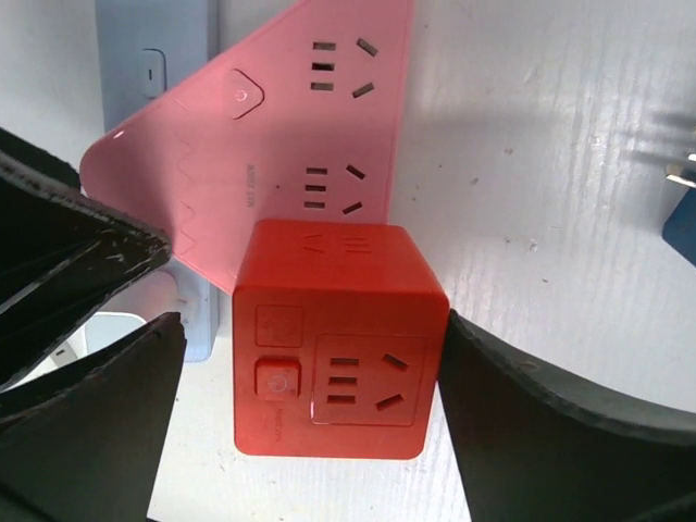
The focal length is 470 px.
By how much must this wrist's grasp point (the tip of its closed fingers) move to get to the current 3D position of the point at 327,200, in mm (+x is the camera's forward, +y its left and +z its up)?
(18, -6, 41)

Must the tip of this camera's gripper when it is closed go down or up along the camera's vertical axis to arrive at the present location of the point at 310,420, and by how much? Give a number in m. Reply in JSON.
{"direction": "down", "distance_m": 0.027}

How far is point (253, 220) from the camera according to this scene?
0.17 meters

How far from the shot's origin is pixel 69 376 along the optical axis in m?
0.09

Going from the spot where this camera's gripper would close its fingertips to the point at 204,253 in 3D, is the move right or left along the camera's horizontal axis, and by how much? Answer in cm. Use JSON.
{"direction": "left", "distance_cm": 3.9}

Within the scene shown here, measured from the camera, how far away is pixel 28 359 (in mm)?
121

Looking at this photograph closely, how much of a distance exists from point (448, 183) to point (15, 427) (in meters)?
0.17

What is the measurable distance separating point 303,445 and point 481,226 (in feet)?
0.38

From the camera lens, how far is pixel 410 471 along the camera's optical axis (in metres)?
0.25

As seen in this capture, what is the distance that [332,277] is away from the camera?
0.421 feet

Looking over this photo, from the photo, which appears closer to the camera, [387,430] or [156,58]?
[387,430]

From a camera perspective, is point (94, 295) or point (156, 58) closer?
point (94, 295)

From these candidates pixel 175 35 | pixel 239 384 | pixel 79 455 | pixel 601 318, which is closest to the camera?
pixel 79 455

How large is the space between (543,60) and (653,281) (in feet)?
0.31

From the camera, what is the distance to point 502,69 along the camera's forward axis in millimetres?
179

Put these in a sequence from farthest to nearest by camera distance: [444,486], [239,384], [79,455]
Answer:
1. [444,486]
2. [239,384]
3. [79,455]

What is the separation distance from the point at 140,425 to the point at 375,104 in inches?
4.57

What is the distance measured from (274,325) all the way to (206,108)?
0.260 feet

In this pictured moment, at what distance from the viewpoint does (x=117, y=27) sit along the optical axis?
6.90 inches

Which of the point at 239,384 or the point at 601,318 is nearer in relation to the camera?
the point at 239,384

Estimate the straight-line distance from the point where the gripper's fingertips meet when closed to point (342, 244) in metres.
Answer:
0.03

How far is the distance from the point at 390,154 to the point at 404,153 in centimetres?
4.0

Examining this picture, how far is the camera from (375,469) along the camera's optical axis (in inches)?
10.07

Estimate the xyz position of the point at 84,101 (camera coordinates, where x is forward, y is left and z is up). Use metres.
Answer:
(0.229, 0.135, 0.082)

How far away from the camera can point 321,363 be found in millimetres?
129

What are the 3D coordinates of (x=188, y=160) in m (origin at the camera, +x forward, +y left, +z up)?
(0.159, 0.055, 0.035)

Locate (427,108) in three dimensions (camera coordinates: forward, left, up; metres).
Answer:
(0.190, -0.031, 0.061)
